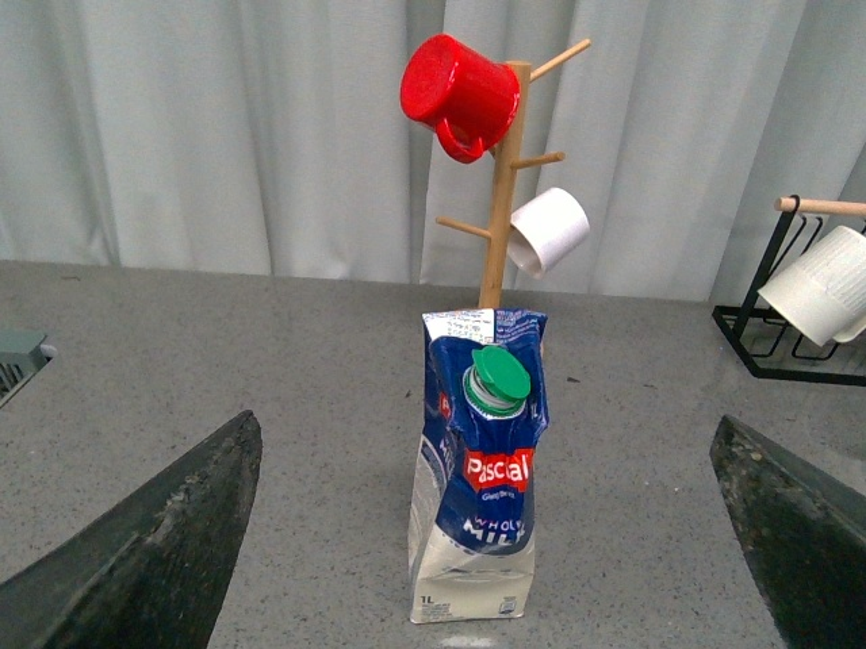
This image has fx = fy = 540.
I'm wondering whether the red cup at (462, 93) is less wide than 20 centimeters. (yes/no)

Yes.

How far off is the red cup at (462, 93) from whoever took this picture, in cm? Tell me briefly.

The camera is separated from the red cup at (462, 93) by 40.2 centimeters.

